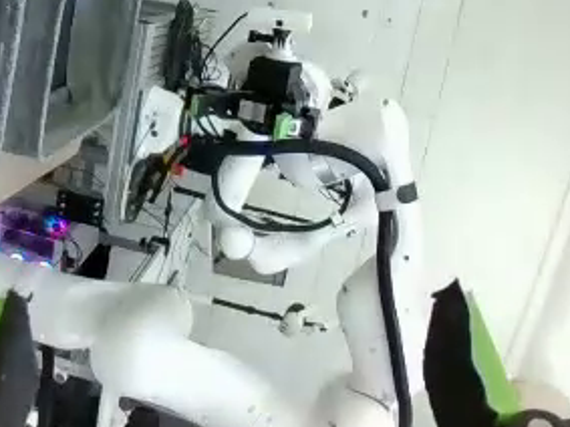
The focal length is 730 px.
distance from camera to the spot at [428, 47]: 3.46 m.
distance from camera to the spot at [166, 226]: 2.63 m.
distance from camera to the spot at [357, 73]: 3.54 m.
distance from camera to the spot at [566, 327]: 3.45 m.
distance from camera to the spot at [430, 59]: 3.48 m.
distance from camera to the spot at [470, 55]: 3.45 m.
the spot at [496, 248] distance from lens: 3.79 m.
